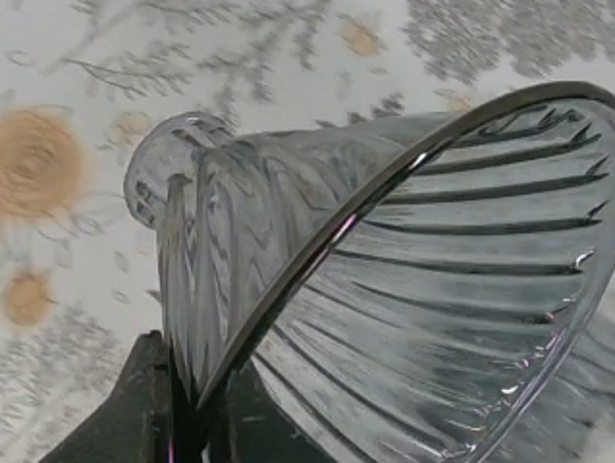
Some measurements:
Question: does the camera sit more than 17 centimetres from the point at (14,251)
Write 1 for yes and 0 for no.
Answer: 1

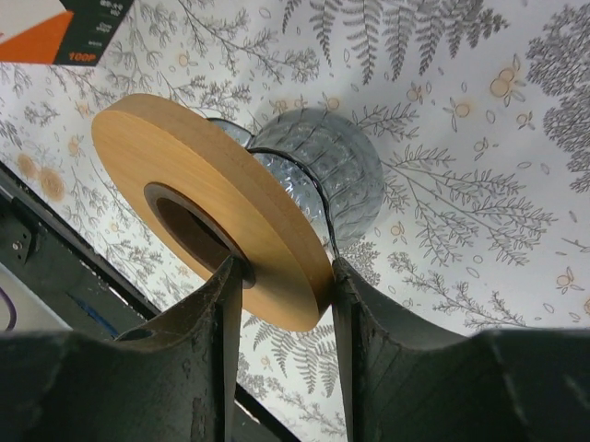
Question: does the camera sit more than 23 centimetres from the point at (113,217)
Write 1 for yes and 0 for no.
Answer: 1

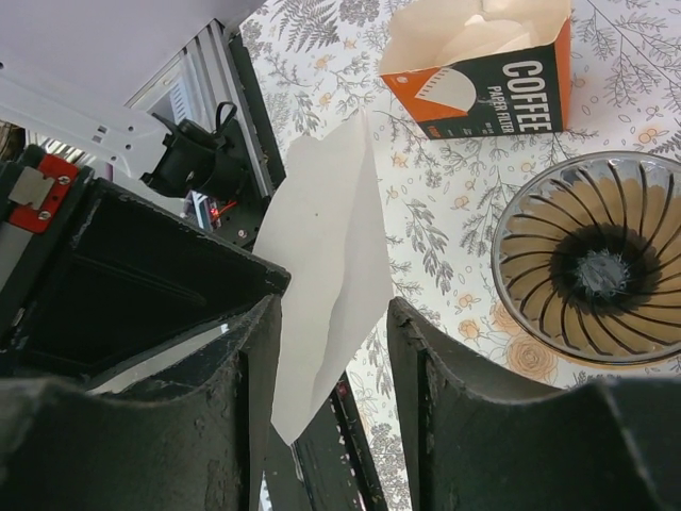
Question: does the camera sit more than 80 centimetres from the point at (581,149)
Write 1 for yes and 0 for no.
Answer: 0

